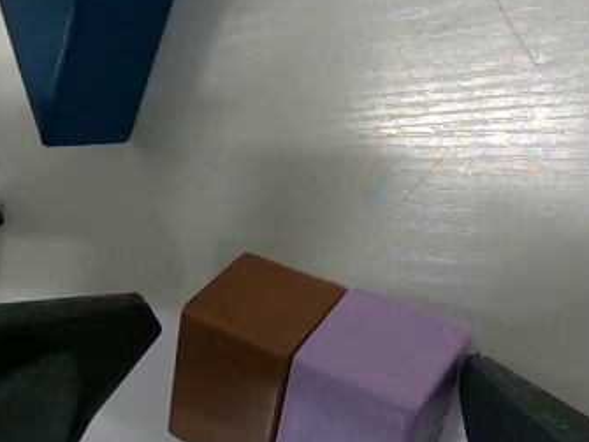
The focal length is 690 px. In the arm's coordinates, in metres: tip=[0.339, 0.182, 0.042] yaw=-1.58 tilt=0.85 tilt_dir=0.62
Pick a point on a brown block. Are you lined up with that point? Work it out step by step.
Brown block: at (236, 360)
Spot straight below the gripper: (262, 372)
Offset right in the picture: about -0.006 m
Offset up in the picture: about 0.002 m
Picture right, in the arm's axes = (cos(yaw), sin(yaw)) = (cos(-1.58), sin(-1.58)) = (-0.009, -1.000)
Picture up, in the arm's axes = (-sin(yaw), cos(yaw)) = (1.000, -0.009)
Move = offset right * picture right + offset up * picture up = -0.006 * (-0.009, -1.000) + 0.002 * (1.000, -0.009) = (0.002, 0.006) m
New position = tip + move = (0.339, 0.182) + (0.002, 0.006) = (0.341, 0.188) m
Distance to move = sqrt(0.002^2 + 0.006^2) = 0.006 m
Lined up (within 0.02 m)? 0.006 < 0.02, so yes
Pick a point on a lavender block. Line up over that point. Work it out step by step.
Lavender block: at (371, 416)
Spot straight below the gripper: (262, 372)
Offset right in the picture: about 0.027 m
Offset up in the picture: about -0.004 m
Picture right, in the arm's axes = (cos(yaw), sin(yaw)) = (cos(-1.58), sin(-1.58)) = (-0.009, -1.000)
Picture up, in the arm's axes = (-sin(yaw), cos(yaw)) = (1.000, -0.009)
Move = offset right * picture right + offset up * picture up = 0.027 * (-0.009, -1.000) + (-0.004) * (1.000, -0.009) = (-0.004, -0.027) m
New position = tip + move = (0.339, 0.182) + (-0.004, -0.027) = (0.335, 0.155) m
Distance to move = sqrt((-0.004)^2 + (-0.027)^2) = 0.027 m
Lined up to begin with (within 0.02 m)? 0.027 >= 0.02, so no
